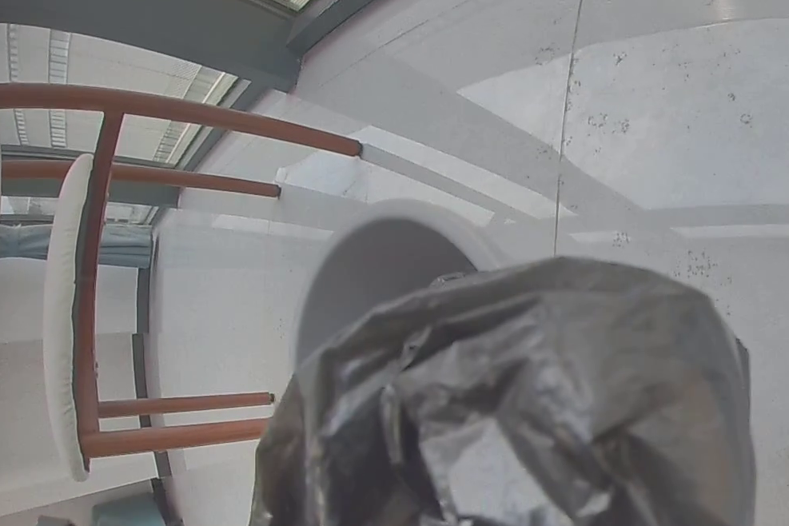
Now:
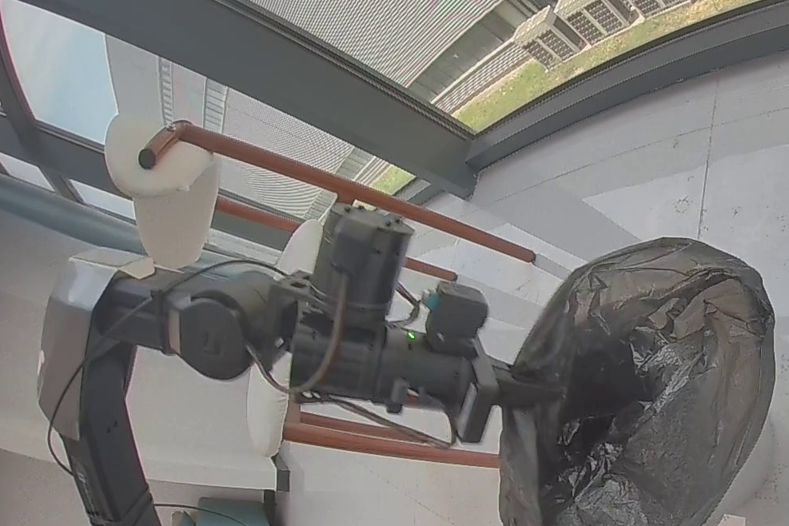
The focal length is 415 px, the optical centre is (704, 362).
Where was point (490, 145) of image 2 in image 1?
[313, 19]
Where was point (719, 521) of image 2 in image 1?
hidden
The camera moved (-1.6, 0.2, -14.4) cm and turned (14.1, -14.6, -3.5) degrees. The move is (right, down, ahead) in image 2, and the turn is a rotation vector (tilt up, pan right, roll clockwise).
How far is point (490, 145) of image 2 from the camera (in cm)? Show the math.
Match in image 1: (313, 19)
Lens distortion: too large to triangulate
Depth by eye ~ 92.4 cm
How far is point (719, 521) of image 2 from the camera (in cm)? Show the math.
Match in image 1: hidden, so can't triangulate
Depth by eye ~ 53.7 cm
